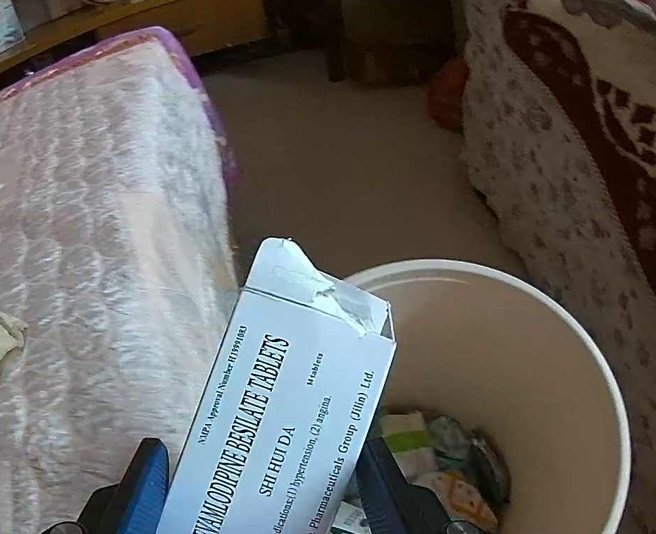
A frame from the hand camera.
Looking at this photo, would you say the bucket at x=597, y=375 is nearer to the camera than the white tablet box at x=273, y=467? No
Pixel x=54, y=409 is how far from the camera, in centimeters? 16.9
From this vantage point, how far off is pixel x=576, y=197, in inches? 20.8
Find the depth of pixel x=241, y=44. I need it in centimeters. 131.6
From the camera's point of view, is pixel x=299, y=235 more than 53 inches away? No
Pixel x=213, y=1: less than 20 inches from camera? No
